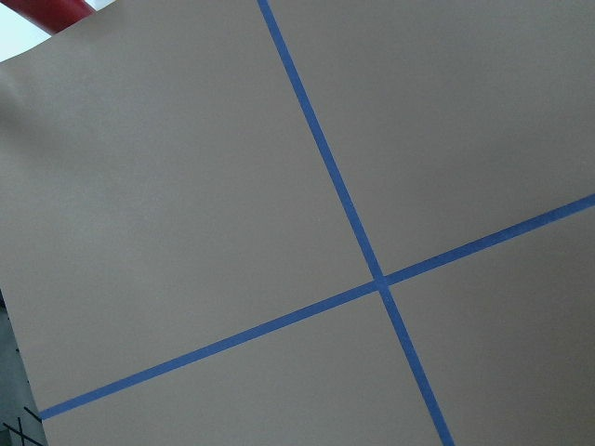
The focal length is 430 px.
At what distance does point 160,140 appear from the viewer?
0.467m

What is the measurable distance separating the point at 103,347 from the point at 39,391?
3.63 inches

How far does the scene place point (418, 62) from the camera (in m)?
0.421

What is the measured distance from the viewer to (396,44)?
16.78 inches

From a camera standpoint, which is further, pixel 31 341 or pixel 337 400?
pixel 31 341

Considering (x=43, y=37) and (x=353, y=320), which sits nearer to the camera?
(x=353, y=320)

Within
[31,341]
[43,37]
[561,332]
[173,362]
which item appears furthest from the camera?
[43,37]

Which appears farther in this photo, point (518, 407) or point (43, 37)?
point (43, 37)

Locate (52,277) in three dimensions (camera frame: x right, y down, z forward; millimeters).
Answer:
(-273, 58, 480)

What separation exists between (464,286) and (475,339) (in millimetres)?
49

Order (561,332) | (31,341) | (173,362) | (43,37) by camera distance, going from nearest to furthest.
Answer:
(561,332) → (173,362) → (31,341) → (43,37)

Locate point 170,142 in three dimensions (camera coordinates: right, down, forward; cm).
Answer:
(-13.7, -8.9, 46.5)

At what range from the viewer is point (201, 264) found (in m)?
0.448

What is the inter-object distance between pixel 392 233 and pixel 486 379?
0.509 feet

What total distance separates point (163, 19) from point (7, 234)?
30.1cm

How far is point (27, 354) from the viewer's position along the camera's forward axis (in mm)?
478

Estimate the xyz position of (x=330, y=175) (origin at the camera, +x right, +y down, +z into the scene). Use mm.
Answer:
(32, -50, 429)

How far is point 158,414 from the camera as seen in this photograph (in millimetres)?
446

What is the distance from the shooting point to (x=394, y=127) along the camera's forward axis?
421 millimetres

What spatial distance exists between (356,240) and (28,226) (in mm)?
370

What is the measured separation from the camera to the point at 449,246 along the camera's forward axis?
0.403 m

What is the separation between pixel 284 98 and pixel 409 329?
0.849ft

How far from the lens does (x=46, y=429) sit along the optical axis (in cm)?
46.8
